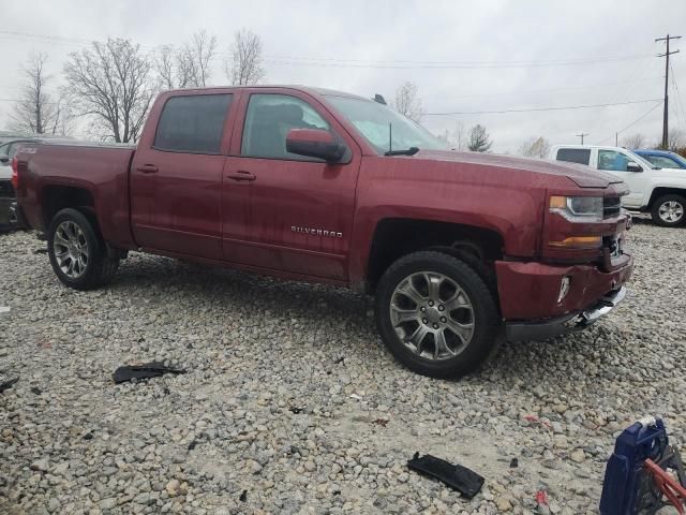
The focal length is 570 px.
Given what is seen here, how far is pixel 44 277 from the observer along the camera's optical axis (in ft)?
20.5

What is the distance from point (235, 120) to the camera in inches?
179

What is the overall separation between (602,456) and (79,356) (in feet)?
11.3

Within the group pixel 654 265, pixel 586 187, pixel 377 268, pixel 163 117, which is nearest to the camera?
pixel 586 187

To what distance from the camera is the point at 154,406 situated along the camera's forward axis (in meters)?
3.37

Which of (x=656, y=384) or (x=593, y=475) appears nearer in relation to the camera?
(x=593, y=475)

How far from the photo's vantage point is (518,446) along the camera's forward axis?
3029 mm

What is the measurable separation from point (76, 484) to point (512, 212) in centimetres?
267

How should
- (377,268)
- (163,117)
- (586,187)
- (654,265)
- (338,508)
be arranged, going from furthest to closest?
(654,265) → (163,117) → (377,268) → (586,187) → (338,508)

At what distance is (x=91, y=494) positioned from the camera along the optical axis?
101 inches

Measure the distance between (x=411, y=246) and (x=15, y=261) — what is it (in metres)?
5.59

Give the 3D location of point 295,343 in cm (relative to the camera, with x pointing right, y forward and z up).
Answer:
(-37, 437, -66)

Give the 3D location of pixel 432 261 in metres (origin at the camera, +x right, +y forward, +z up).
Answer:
(0.57, 3.61, -0.02)

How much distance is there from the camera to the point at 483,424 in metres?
3.25

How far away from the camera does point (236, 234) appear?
14.6 ft

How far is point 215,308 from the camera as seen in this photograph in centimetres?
516

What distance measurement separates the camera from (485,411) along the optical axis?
338 cm

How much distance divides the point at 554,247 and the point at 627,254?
109 cm

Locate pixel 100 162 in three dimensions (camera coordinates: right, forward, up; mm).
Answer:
(-2214, 5191, 865)

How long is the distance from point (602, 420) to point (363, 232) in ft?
6.04

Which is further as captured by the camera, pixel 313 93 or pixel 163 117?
pixel 163 117

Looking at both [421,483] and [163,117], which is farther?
[163,117]

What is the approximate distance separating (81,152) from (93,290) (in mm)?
1343
